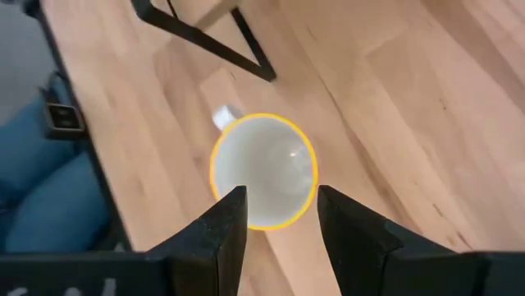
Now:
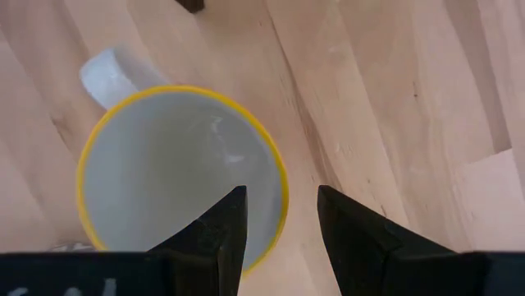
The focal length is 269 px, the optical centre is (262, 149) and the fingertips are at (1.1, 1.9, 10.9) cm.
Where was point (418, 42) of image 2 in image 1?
[437, 69]
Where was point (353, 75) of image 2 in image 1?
[387, 102]
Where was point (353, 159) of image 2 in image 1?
[397, 166]
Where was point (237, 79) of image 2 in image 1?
[302, 119]
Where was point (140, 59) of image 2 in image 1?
[241, 114]
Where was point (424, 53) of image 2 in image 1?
[444, 75]
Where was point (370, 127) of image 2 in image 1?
[408, 139]
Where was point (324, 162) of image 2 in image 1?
[375, 172]
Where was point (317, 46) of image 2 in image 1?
[354, 88]
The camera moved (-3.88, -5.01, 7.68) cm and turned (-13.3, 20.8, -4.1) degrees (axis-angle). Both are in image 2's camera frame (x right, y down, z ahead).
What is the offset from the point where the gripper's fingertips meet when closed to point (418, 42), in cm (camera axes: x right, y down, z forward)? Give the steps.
Match in image 1: (437, 69)
Lens distortion: small
Corrected for the turn = (437, 69) rotated by (13.3, -20.8, 4.1) degrees = (336, 22)
Disparity in x = 336 - 418 = -82 px
Pixels from centre = 336 - 262 = 74 px
Depth = (focal length * move right - pixels from centre * move ahead) / disparity = (269 * (-3.88) - 74 * 7.68) / (-82) = (-1043.72 - 568.32) / (-82) = -1612.04 / (-82) = 19.7 cm
Right of the camera: about 11.7 cm
Down from the camera: about -7.9 cm
From the fingertips = (right, down, depth) - fingertips = (11.7, -7.9, 19.7) - (1.1, 1.9, 10.9) = (10.6, -9.8, 8.8) cm
Between the fingers? no
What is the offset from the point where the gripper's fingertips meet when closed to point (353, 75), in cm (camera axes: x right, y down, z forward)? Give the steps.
Match in image 1: (387, 102)
Lens distortion: small
Corrected for the turn = (387, 102) rotated by (13.3, -20.8, 4.1) degrees = (290, 47)
Disparity in x = 290 - 353 = -63 px
Pixels from centre = 290 - 262 = 28 px
Depth = (focal length * move right - pixels from centre * move ahead) / disparity = (269 * (-3.88) - 28 * 7.68) / (-63) = (-1043.72 - 215.04) / (-63) = -1258.76 / (-63) = 20.0 cm
Right of the camera = (x - centre x) * depth / focal length = (353 - 262) * 20.0 / 269 = 6.8 cm
Down from the camera = (y - centre y) * depth / focal length = (75 - 149) * 20.0 / 269 = -5.5 cm
From the fingertips = (right, down, depth) - fingertips = (6.8, -5.5, 20.0) - (1.1, 1.9, 10.9) = (5.7, -7.4, 9.1) cm
Between the fingers? no
